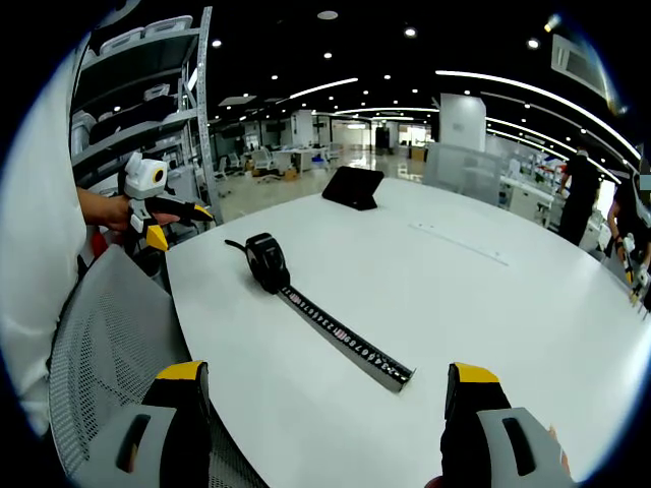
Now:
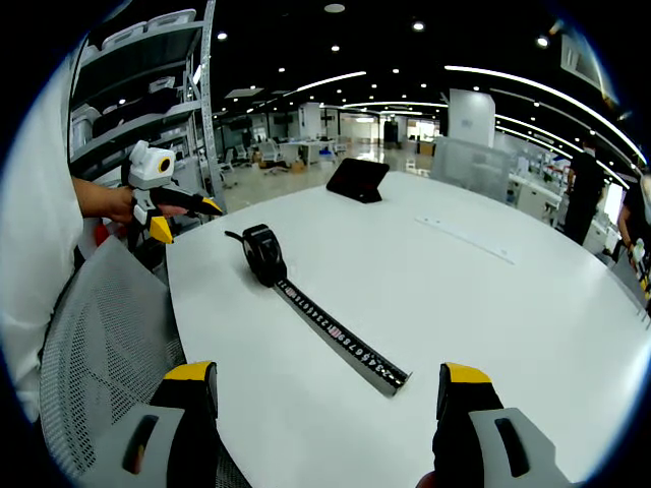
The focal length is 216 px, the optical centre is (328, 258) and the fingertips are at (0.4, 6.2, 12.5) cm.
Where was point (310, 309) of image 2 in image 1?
[316, 314]
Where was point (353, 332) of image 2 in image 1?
[358, 335]
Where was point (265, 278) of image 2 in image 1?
[269, 285]
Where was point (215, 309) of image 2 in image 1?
[220, 316]
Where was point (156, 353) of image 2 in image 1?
[163, 361]
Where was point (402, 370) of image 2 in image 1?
[407, 367]
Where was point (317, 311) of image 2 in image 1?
[323, 316]
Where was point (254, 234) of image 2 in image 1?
[258, 242]
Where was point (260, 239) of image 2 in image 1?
[264, 247]
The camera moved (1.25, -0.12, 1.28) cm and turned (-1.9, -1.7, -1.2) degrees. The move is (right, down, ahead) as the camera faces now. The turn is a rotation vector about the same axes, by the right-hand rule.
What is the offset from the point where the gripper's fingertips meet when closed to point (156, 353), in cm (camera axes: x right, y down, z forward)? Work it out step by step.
Same point in image 1: (163, 361)
Lens distortion: too large to triangulate
Depth ≈ 19.7 cm
Right of the camera ≈ -22.9 cm
Down from the camera ≈ 12.6 cm
From the fingertips = (right, down, depth) - fingertips = (-22.9, 12.6, 19.7) - (0.4, 6.2, 12.5) = (-23.3, 6.4, 7.2) cm
Between the fingers? no
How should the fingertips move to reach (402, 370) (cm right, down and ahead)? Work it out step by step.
Same point in image 1: (407, 367)
Lens distortion: too large to triangulate
Depth ≈ 20.4 cm
Right of the camera ≈ 8.2 cm
Down from the camera ≈ 12.3 cm
From the fingertips = (right, down, depth) - fingertips = (8.2, 12.3, 20.4) - (0.4, 6.2, 12.5) = (7.8, 6.1, 7.9) cm
Between the fingers? no
